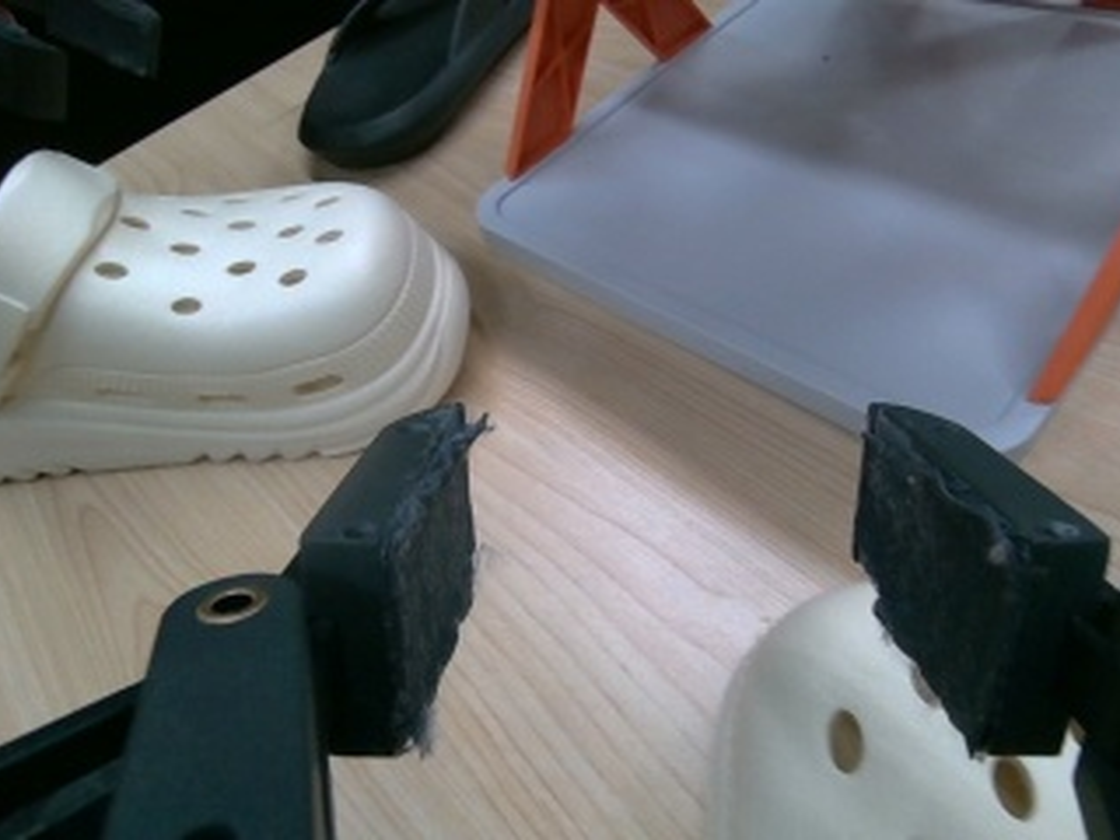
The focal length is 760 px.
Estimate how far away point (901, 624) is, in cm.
9.0
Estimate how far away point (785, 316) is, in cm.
26.4
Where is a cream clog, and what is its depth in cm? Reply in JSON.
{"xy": [155, 330], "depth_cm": 24.3}
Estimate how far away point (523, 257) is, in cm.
32.0
